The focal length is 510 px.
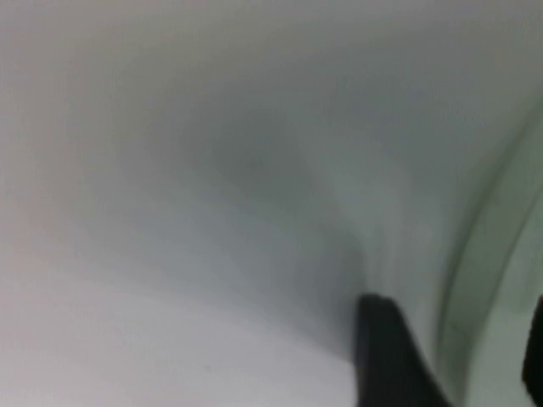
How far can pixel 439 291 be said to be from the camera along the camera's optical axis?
0.13m

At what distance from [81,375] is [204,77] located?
67mm

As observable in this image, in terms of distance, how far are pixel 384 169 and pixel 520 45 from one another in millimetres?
45

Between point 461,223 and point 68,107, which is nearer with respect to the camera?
point 68,107

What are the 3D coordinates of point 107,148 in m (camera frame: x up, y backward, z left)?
(0.013, -0.101, 0.031)

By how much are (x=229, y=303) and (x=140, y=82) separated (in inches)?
2.01

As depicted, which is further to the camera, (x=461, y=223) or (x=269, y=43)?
(x=461, y=223)

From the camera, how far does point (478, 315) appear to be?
0.437 ft

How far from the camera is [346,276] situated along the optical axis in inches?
4.91

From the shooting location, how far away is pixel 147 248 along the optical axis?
108 mm

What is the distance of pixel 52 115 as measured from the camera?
9.7 centimetres

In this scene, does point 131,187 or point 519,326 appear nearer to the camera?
point 131,187

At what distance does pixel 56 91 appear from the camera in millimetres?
96

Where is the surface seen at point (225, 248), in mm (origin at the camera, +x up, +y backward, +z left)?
(-7, -113, 10)

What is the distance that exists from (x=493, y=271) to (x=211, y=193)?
75 millimetres

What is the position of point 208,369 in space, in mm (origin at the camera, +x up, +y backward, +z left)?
(-35, -119, 14)

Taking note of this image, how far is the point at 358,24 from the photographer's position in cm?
11.1

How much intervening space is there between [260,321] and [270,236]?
0.02m

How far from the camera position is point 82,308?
10.6 centimetres

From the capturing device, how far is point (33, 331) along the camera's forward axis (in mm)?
104

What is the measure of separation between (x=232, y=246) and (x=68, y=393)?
4.6 cm
